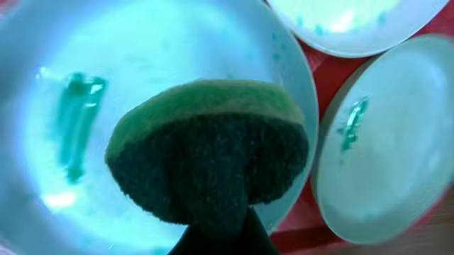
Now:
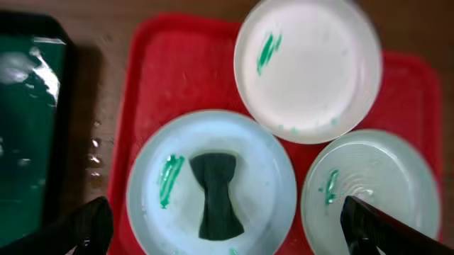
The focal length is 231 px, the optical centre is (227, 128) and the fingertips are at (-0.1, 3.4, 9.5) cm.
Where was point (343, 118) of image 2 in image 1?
[397, 14]
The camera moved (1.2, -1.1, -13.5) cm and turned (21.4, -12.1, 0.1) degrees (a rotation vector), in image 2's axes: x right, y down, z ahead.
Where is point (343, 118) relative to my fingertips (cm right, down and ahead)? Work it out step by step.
In image 1: (397, 14)
Lens distortion: small
Corrected for the turn = (397, 14) rotated by (-21.4, 12.1, -0.1) degrees = (459, 97)
Parallax in x = 459 - 343 = 116 px
Pixels from centre = 459 - 227 = 232 px
Depth = (focal length * move right - pixels from centre * move ahead) / parallax = (231 * 1.2 - 232 * (-13.5)) / 116 = (277.2 - (-3132)) / 116 = 3409.2 / 116 = 29.4 cm
Right of the camera: about 14.9 cm
Down from the camera: about -1.2 cm
From the fingertips = (right, down, depth) - fingertips = (14.9, -1.2, 29.4) - (-0.1, 3.4, 9.5) = (15.0, -4.6, 19.9) cm
If I closed now, would that point be between the fingertips? no
